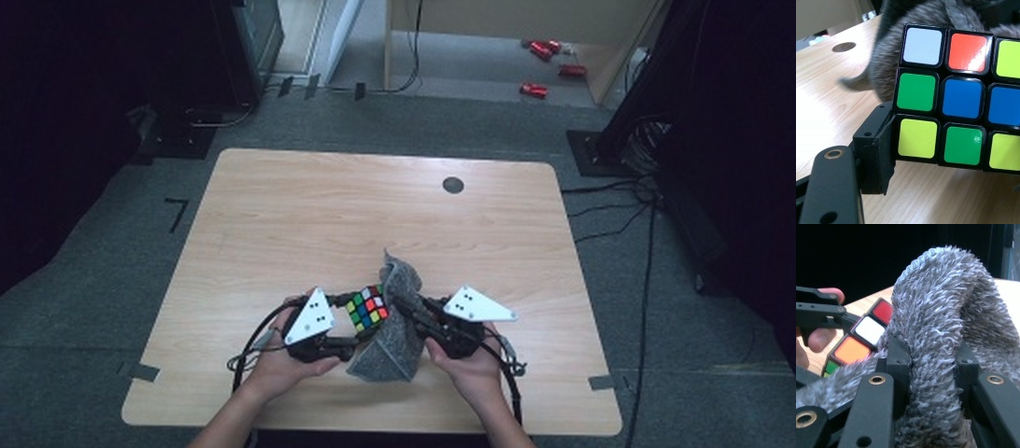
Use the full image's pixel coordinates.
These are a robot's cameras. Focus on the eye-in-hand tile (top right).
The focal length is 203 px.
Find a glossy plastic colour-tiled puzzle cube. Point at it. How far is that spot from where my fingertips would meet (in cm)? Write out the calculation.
Where the fingertips would meet: pixel (954, 115), depth: about 11.2 cm
Glossy plastic colour-tiled puzzle cube: pixel (965, 96), depth: about 8.6 cm
Ahead = object depth - fingertip depth = 8.6 - 11.2 = -2.6 cm
Right of the fingertips: about 0.2 cm
Down from the fingertips: about -0.9 cm
Straight-line distance = sqrt(ahead^2 + right^2 + down^2) = sqrt((-2.6)^2 + 0.2^2 + (-0.9)^2) = 2.8 cm
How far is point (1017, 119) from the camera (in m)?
0.084
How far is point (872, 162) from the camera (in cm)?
7.1
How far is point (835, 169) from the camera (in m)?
0.061
